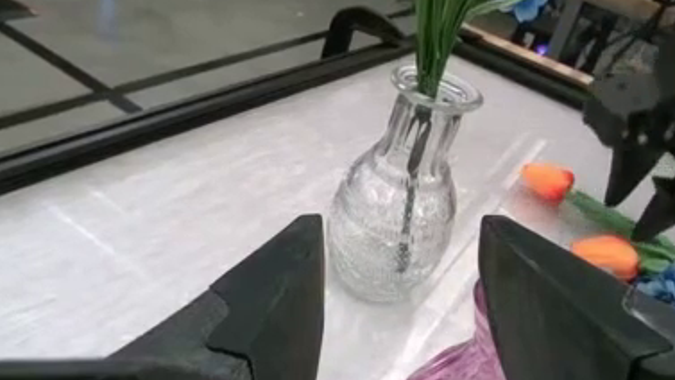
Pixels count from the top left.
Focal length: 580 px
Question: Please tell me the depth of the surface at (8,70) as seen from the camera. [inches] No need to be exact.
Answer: Somewhere near 81in.

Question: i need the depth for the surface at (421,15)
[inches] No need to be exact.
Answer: Close to 11in.

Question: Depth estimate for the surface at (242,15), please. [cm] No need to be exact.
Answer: Around 311cm.

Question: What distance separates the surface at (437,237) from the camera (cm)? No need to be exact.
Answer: Somewhere near 33cm.

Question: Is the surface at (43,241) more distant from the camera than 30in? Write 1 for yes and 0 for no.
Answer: 0

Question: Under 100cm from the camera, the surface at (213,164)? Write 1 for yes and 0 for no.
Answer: 1

